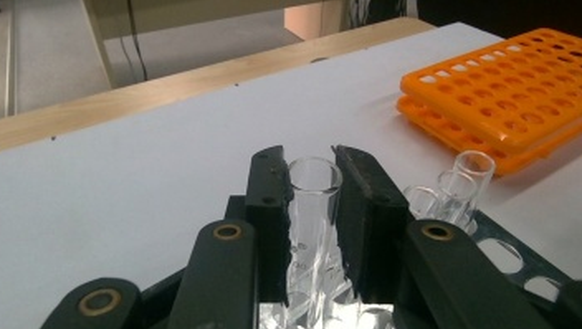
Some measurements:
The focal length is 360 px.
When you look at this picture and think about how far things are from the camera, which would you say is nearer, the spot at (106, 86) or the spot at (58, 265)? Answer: The spot at (58, 265).
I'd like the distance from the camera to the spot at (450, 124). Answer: 32.8 centimetres.
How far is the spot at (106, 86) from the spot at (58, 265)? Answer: 178.6 centimetres.
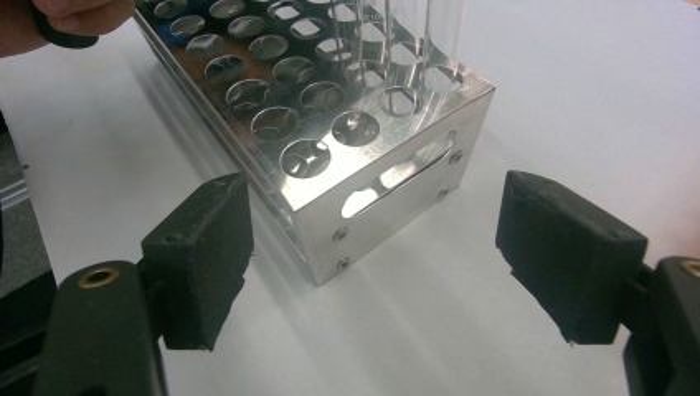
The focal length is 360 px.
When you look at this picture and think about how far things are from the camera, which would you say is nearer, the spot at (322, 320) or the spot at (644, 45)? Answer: The spot at (322, 320).
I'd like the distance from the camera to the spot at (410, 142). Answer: 13.9 centimetres.
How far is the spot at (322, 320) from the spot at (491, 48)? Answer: 24.1 centimetres.
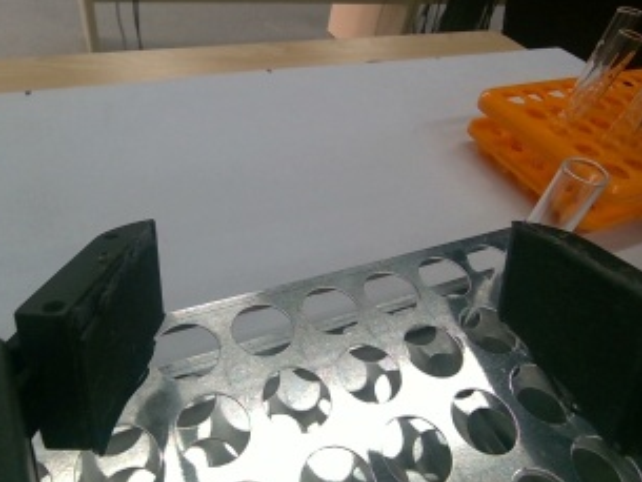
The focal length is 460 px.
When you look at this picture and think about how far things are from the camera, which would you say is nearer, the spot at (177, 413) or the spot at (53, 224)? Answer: The spot at (177, 413).
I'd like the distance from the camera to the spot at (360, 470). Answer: 11.2 centimetres.
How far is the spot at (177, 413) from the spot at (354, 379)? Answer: 4.9 centimetres.
